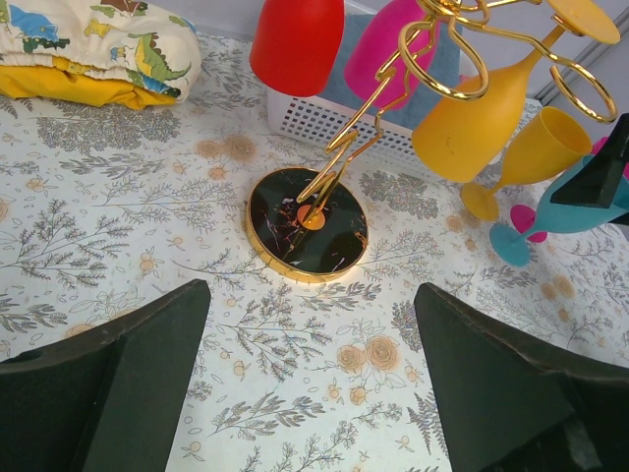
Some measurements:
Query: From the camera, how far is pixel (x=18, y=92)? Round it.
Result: 42 cm
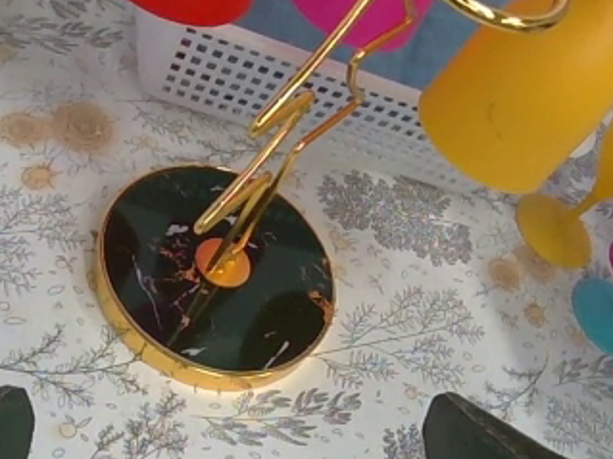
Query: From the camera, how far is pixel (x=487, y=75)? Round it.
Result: 38 cm
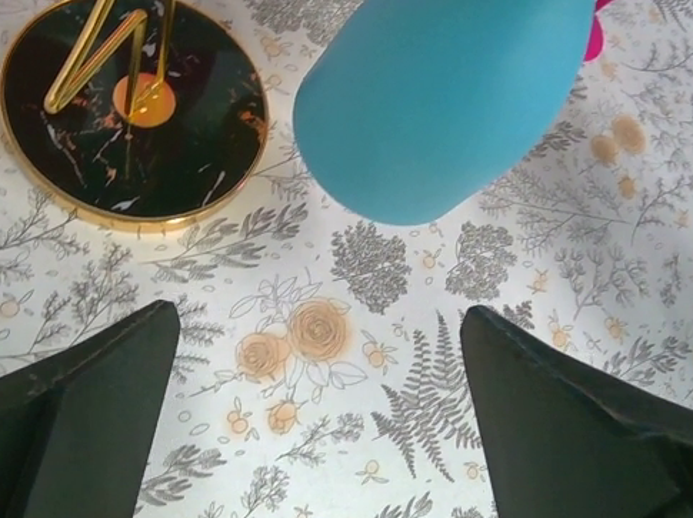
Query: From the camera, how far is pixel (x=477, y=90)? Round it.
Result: 16 cm
